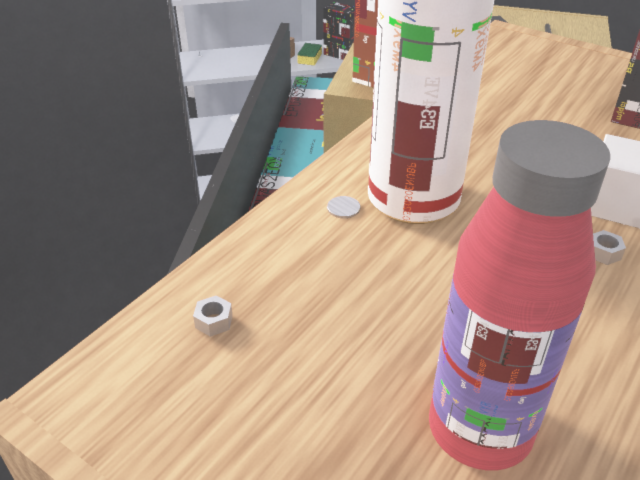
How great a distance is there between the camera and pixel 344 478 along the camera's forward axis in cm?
25.4

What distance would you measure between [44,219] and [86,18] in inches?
70.76

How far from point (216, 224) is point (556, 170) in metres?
0.890

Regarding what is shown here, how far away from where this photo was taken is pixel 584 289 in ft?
0.661

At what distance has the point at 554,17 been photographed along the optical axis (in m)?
0.858

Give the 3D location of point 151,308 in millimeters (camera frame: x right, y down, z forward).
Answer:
(-81, 33, 322)

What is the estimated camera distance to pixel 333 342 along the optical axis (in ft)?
1.004

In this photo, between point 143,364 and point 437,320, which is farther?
point 437,320

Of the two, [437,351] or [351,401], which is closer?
[351,401]

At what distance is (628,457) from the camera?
0.856 feet

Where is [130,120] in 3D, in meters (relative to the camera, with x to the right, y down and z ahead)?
(-0.799, -0.504, 2.828)

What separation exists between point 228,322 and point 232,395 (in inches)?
1.48

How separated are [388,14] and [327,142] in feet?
1.425

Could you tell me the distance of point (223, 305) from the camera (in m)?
0.312

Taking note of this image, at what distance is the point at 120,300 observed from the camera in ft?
6.614

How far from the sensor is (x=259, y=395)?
0.930ft

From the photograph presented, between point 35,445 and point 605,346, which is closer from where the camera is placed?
point 35,445

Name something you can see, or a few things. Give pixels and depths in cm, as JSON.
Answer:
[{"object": "bottle", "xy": [517, 293], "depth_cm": 19.8}, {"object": "coin", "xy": [343, 207], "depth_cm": 38.0}]
